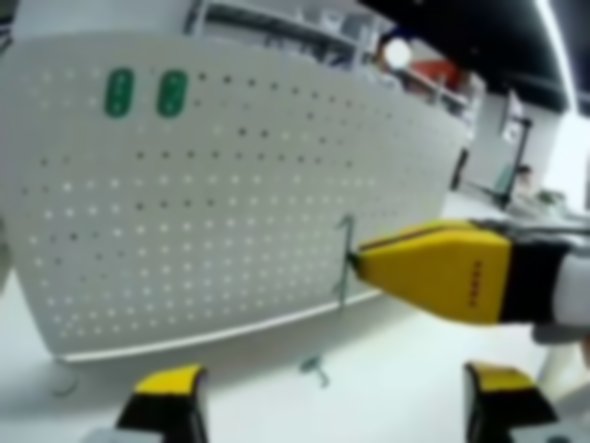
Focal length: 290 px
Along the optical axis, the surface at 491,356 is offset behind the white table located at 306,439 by 13.9 cm.
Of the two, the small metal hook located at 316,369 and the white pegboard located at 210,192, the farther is the small metal hook.
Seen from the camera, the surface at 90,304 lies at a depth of 27.0 cm.
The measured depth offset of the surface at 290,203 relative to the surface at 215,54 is 12.1 cm.
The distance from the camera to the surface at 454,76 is 393.7 cm.
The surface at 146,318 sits 31.9 cm from the camera.
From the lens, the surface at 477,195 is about 198.2 cm away.
